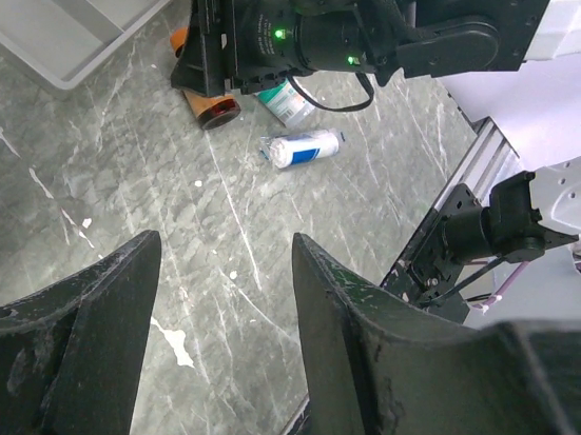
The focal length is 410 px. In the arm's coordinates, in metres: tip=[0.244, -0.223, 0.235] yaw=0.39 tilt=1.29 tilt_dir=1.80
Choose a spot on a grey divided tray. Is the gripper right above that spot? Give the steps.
Grey divided tray: pixel (55, 2)
Spot straight below the gripper: (113, 306)
Offset right in the picture ≈ -0.090 m
Offset up in the picture ≈ 0.273 m
Picture right, in the arm's axes = (cos(yaw), sin(yaw)) = (cos(0.39), sin(0.39)) = (0.925, 0.380)
Picture up, in the arm's axes = (-sin(yaw), cos(yaw)) = (-0.380, 0.925)
Move = offset right × picture right + offset up × picture up = -0.090 × (0.925, 0.380) + 0.273 × (-0.380, 0.925) = (-0.187, 0.218) m
New position = tip + move = (0.244, -0.223) + (-0.187, 0.218) = (0.057, -0.005) m
Distance to move = √((-0.187)² + 0.218²) = 0.287 m
Lined up (within 0.02 m)? 0.287 ≥ 0.02, so no
